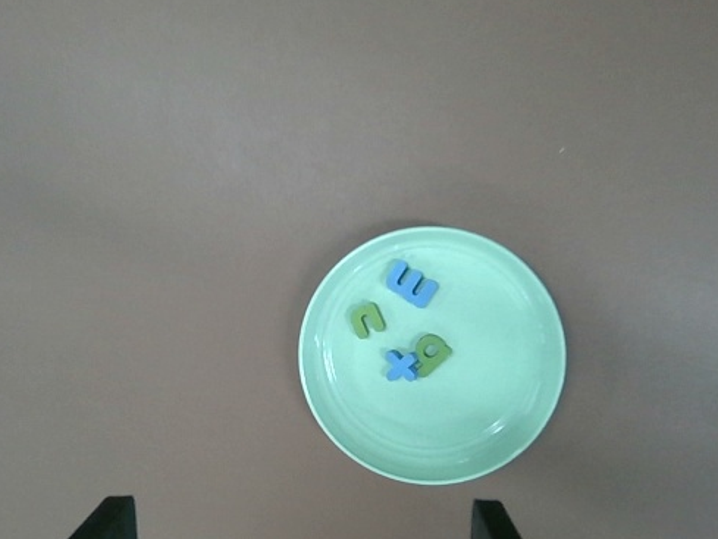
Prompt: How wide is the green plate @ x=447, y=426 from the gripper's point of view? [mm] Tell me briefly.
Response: Edge to edge, the green plate @ x=447, y=426 spans 200 millimeters.

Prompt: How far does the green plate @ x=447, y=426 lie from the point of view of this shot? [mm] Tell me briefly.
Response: Along the camera's viewing axis, the green plate @ x=447, y=426 is 459 millimeters out.

